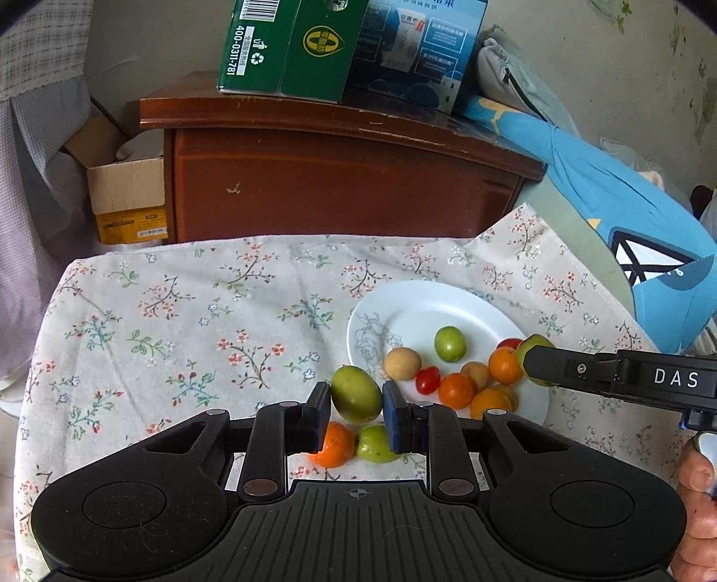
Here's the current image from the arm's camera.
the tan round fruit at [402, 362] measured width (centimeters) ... 3.0
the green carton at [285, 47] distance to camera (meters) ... 0.213
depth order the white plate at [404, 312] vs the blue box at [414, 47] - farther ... blue box
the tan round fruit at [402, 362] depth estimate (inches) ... 10.0
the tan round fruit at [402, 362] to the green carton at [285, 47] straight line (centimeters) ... 28.2
